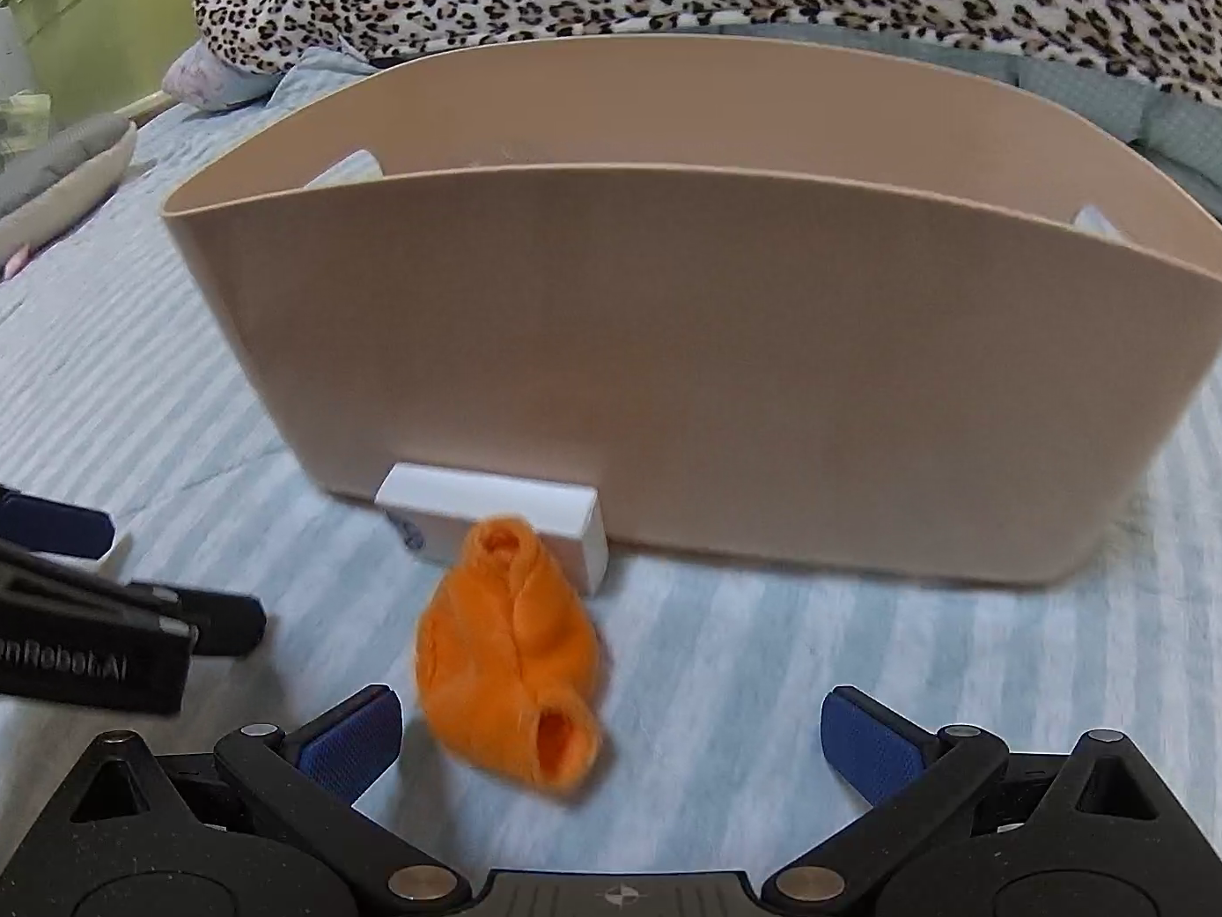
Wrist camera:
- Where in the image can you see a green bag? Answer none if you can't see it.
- none
- From this vantage point, how far off is the beige plastic tub at (695, 361)? Answer none if you can't see it.
- 12.6 cm
- How wide is the orange sock at (510, 653) where the fingers would close on it? Answer none if you can't see it.
- 4.4 cm
- Give the pixel coordinates of a small white box. Answer none if you can't see it.
- (466, 494)
